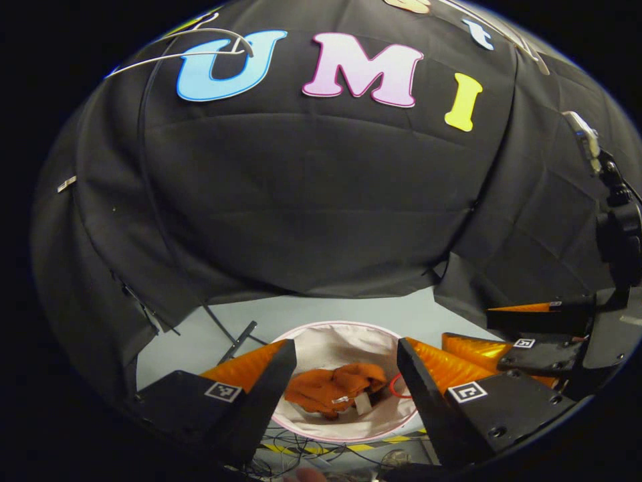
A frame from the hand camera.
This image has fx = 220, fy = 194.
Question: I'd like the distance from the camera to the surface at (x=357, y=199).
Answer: 0.679 m

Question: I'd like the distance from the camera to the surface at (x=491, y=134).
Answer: 0.562 m

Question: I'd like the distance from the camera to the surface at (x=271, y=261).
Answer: 0.779 m

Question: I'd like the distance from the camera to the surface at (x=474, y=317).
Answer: 0.905 m

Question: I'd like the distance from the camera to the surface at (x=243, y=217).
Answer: 0.643 m

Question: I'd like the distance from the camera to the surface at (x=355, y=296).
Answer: 1.041 m

